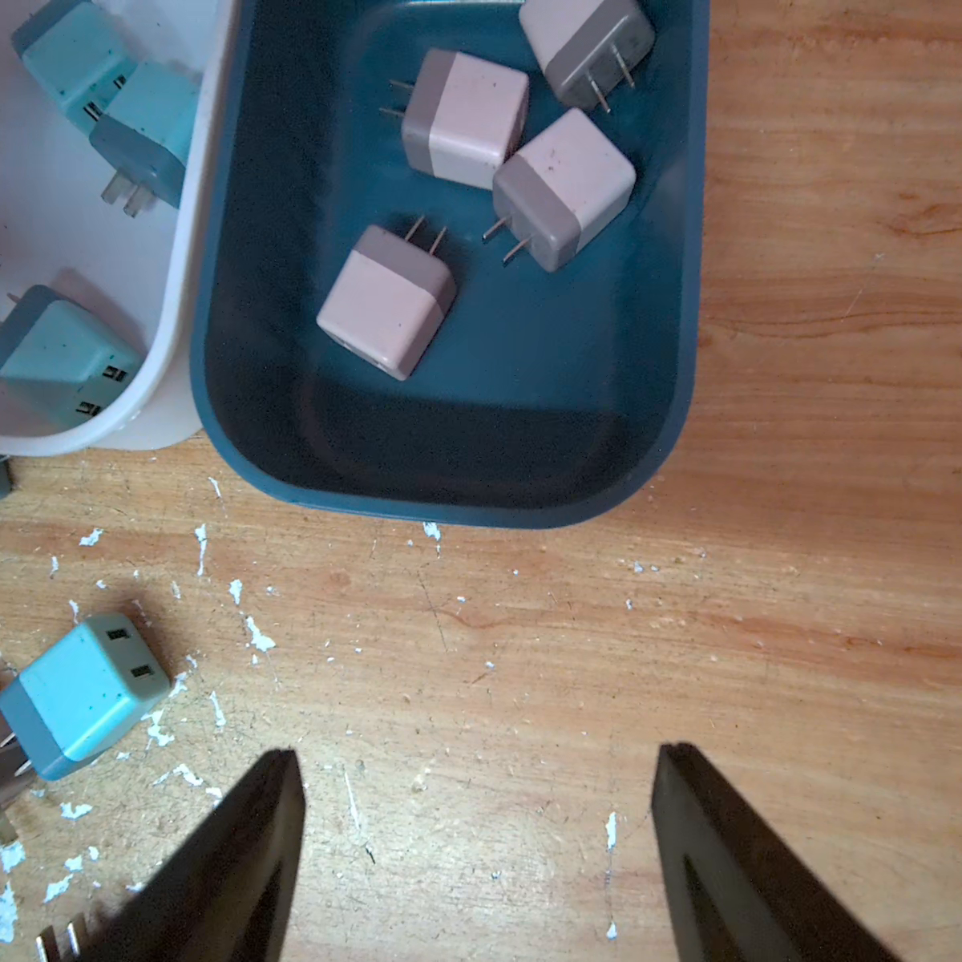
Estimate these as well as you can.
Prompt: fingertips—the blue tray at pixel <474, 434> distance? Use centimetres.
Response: 15.4

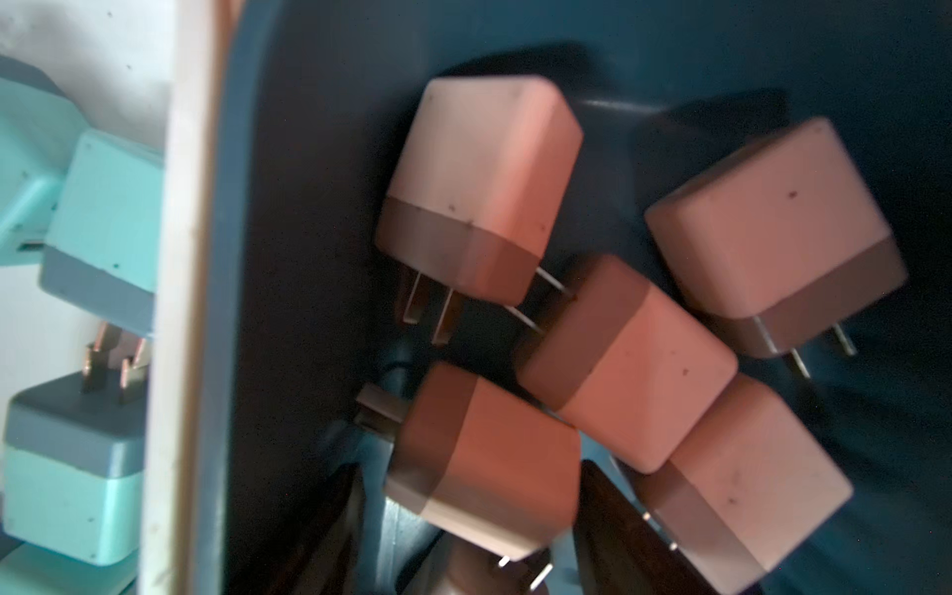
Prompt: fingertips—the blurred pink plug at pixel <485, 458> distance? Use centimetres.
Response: 2.6

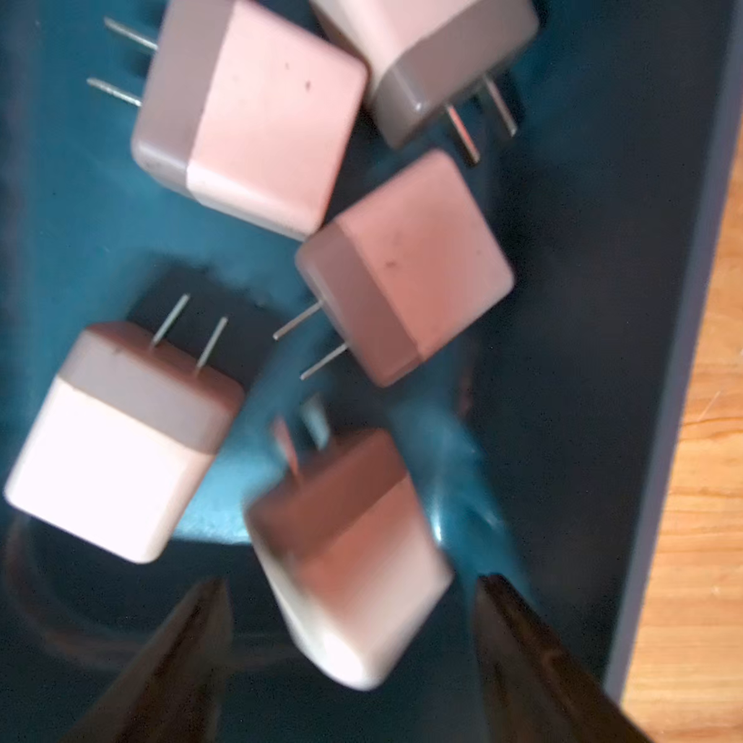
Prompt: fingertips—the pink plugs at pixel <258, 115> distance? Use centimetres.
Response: 10.5

